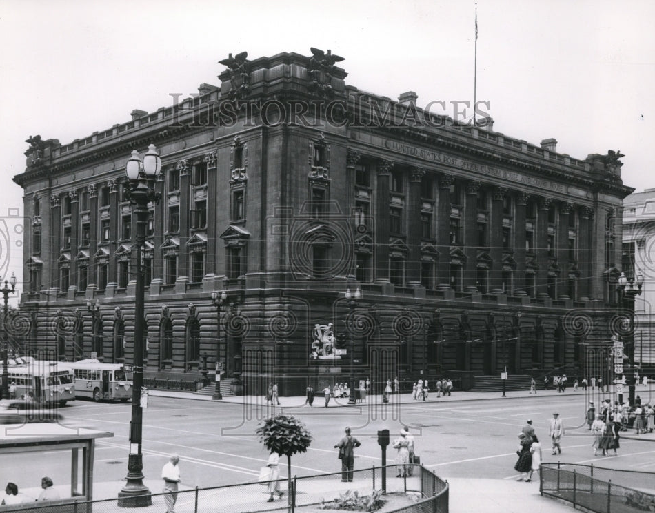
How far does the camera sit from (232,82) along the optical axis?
5475cm

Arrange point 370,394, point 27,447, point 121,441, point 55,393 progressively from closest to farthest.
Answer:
1. point 27,447
2. point 121,441
3. point 55,393
4. point 370,394

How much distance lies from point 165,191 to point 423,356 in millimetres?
25957

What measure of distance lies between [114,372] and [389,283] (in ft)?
74.0

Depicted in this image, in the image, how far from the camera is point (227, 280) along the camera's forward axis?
55513 mm

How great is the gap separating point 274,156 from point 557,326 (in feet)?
128

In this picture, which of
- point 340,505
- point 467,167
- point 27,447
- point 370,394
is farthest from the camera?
point 467,167

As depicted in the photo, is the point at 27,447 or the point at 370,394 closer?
the point at 27,447

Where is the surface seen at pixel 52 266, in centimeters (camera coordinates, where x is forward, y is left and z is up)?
(7503, 2775, -101)

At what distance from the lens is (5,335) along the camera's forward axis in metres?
42.4

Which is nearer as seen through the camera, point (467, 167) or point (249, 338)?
point (249, 338)

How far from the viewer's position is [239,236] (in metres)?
54.5

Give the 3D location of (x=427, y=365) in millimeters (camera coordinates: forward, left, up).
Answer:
(62713, -8349, -9155)

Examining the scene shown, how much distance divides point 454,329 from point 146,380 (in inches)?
1053

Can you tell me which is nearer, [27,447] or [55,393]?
[27,447]

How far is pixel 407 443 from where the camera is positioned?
2293 cm

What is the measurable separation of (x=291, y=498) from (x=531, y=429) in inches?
397

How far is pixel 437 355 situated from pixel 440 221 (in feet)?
38.3

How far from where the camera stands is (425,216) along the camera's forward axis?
214 feet

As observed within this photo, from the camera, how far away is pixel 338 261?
54949mm

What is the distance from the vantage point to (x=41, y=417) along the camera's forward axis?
34087 mm

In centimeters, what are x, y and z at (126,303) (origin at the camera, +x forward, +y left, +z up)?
(6650, 1793, -421)

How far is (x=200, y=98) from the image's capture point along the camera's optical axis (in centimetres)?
5907
